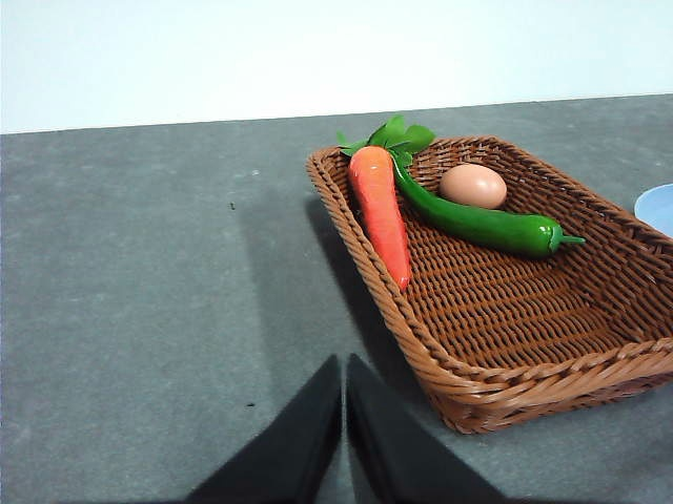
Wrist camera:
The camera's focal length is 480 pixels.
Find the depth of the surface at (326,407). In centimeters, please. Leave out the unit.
9.3
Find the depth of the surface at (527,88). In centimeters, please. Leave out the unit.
80.8
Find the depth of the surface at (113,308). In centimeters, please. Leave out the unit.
33.8
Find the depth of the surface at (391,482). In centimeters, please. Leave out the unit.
7.0
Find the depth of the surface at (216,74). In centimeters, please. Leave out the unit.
67.5
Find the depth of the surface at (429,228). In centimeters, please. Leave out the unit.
41.1
